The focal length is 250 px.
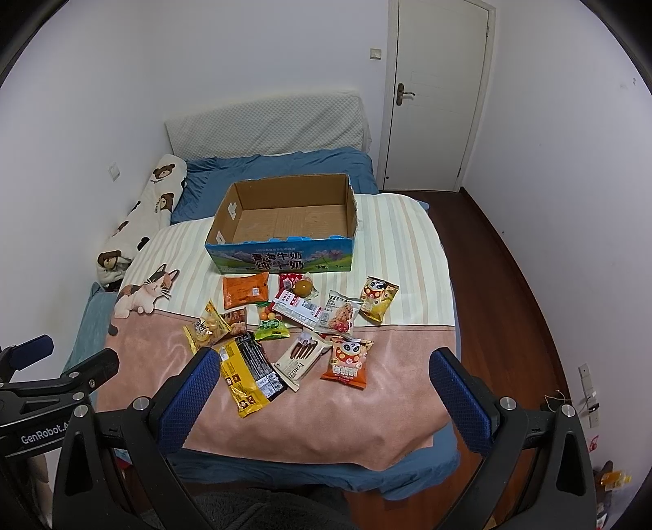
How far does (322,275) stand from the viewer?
1.881ft

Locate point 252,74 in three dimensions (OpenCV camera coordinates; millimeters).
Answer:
(-504, -1445, 1308)

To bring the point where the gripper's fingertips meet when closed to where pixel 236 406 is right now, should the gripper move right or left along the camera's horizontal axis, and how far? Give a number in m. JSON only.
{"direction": "left", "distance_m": 0.171}

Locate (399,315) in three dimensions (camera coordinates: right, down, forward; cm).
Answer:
(15.5, 7.8, 49.5)

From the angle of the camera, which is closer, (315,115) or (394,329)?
(394,329)

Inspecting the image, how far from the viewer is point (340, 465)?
0.53m

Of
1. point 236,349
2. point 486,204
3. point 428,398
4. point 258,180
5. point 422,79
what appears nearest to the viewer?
point 428,398

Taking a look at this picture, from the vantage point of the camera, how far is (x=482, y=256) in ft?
5.50

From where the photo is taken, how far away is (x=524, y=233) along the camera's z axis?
1.42 meters

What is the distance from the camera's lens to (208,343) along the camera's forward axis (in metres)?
0.50

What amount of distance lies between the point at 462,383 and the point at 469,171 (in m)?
2.59

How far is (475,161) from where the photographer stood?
1.87m

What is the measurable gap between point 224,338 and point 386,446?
0.40 meters

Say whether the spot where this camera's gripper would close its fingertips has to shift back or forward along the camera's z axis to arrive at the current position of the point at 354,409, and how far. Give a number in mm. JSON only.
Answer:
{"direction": "forward", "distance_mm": 284}

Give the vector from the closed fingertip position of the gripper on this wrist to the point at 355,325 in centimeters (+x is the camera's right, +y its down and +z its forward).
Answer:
(6.2, 6.0, 36.5)

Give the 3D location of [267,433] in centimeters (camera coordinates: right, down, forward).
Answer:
(-10.5, 29.6, 40.2)

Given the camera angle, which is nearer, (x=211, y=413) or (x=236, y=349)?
(x=211, y=413)

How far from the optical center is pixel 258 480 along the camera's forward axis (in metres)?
0.53

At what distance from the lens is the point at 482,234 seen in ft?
6.01

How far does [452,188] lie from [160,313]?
2.62 metres

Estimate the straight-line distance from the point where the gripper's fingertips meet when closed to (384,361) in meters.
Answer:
0.37

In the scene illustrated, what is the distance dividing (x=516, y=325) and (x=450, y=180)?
1543mm

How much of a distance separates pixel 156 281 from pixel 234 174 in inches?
49.40

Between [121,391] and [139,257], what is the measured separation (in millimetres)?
415

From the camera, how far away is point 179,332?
0.51 metres

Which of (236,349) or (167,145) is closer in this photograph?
(236,349)

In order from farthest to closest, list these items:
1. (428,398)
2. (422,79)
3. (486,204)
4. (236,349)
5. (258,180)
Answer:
(486,204), (422,79), (258,180), (236,349), (428,398)
